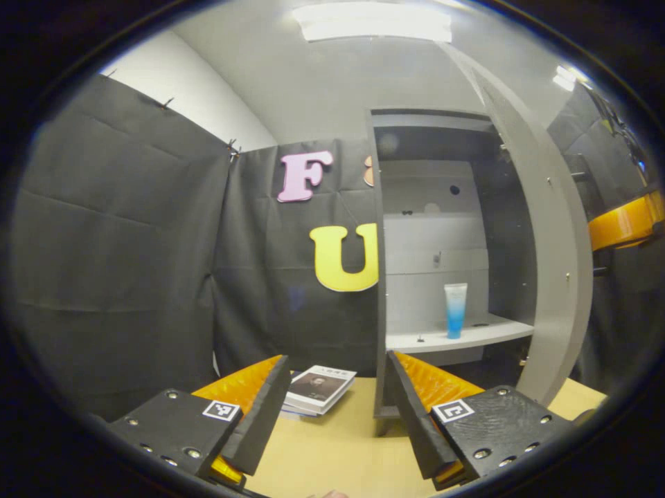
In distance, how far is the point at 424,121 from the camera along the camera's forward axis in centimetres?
47.9

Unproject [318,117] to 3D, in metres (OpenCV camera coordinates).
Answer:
(-0.192, -2.027, 2.500)

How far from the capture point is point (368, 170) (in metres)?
1.11

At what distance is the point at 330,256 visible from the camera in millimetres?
1013

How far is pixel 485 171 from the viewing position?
1.912 feet

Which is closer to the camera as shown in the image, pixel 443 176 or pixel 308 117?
pixel 443 176

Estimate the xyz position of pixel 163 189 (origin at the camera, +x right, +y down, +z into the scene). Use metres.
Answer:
(-0.787, -0.314, 0.771)

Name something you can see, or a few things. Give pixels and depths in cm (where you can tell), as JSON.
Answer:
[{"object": "cabinet door", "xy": [553, 263]}, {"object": "tube", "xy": [455, 310], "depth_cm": 42.2}, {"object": "counter", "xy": [339, 449]}, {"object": "cabinet shelf", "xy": [466, 340], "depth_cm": 37.1}]

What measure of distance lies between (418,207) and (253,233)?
0.84 metres

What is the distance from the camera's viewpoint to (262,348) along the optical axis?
97.9cm

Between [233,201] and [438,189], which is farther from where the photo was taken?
[233,201]

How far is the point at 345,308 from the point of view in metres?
0.95

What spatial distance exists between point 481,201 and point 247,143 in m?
2.54

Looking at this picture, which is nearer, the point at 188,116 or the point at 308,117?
the point at 188,116

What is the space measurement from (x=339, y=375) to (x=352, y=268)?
0.53 metres

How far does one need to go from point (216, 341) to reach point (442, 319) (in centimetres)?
110.1

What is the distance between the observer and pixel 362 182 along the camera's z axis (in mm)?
1094

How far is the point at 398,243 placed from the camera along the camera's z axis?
729mm
